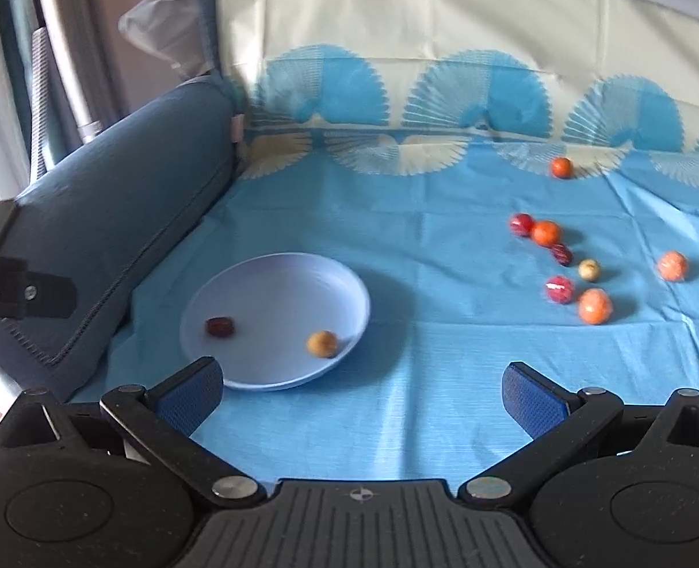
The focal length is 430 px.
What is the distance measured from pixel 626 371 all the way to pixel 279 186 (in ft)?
1.864

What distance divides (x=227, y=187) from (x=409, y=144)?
332 mm

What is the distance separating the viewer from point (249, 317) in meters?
0.457

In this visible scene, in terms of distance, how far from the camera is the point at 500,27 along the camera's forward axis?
60.5 cm

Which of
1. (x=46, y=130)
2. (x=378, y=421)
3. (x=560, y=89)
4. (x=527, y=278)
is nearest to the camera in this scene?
(x=378, y=421)

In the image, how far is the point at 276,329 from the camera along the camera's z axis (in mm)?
441

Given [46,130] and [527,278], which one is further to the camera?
[46,130]

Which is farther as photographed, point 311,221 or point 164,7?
point 164,7

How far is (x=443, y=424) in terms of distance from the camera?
34.0 centimetres

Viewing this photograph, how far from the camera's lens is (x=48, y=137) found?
2.493 feet

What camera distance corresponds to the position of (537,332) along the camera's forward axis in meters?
0.401

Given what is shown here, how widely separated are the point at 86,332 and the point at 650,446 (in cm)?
47.9

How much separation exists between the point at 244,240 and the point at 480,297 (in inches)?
12.59

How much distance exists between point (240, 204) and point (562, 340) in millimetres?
506

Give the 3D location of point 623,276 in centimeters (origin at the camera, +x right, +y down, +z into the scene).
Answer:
(32.7, -0.6, 44.0)

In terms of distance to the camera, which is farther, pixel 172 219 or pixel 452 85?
pixel 452 85

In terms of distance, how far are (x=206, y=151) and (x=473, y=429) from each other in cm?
58.6

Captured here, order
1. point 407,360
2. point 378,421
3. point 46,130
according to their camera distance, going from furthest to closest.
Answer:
point 46,130, point 407,360, point 378,421

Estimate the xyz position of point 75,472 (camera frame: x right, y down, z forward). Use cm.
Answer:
(-4.5, 3.1, 5.5)

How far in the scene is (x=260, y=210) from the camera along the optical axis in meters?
0.638

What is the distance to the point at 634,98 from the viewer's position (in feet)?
1.976

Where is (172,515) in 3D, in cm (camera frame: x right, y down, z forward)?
(-2.5, 3.3, 5.1)

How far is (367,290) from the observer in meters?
0.482
